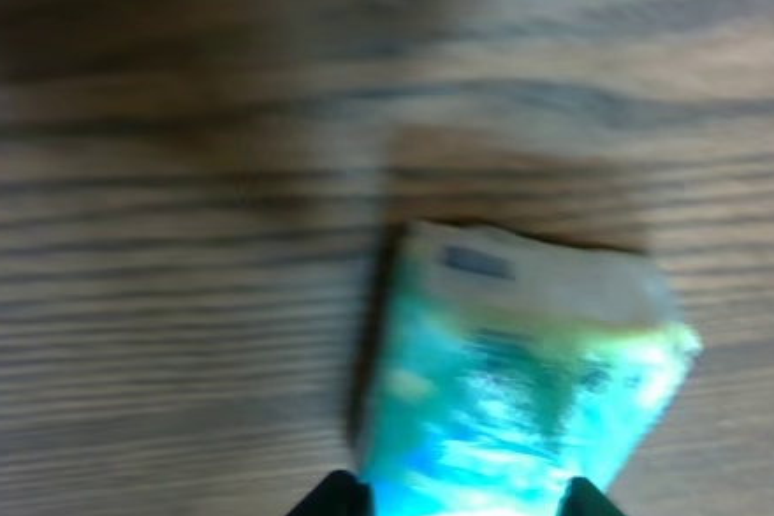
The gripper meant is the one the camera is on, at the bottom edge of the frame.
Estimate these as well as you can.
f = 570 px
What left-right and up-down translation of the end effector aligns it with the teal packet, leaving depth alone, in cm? Approximately 1.4 centimeters to the right and 2.3 centimeters up.
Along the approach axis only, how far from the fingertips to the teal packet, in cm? 1.3 centimeters or so.
